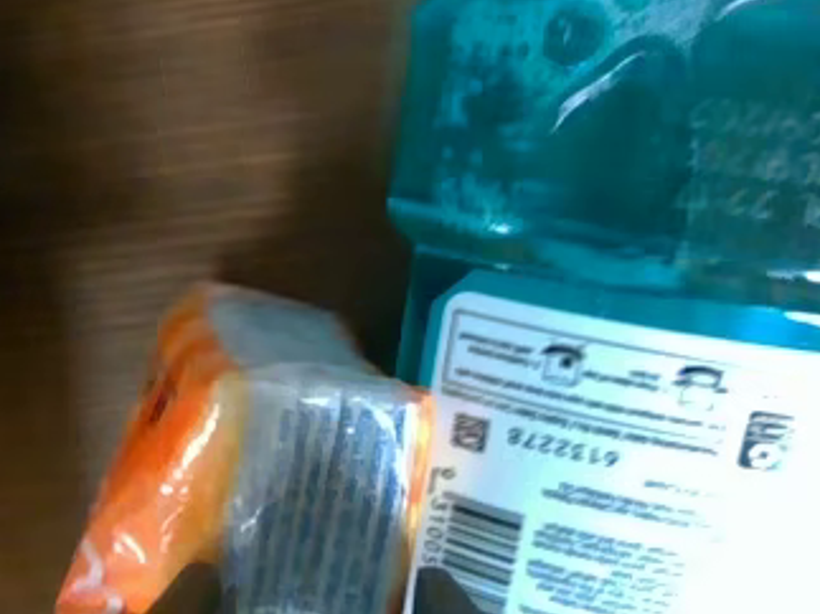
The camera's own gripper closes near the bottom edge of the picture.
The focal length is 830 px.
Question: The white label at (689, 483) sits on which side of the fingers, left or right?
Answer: Right for the white label at (689, 483).

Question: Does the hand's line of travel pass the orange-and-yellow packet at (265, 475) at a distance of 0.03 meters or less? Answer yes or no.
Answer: yes

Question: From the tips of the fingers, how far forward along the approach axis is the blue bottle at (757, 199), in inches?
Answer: Approximately 0.5 inches.

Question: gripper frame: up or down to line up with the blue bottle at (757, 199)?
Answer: It's up.

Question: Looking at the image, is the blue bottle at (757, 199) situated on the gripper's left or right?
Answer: Looks like right.

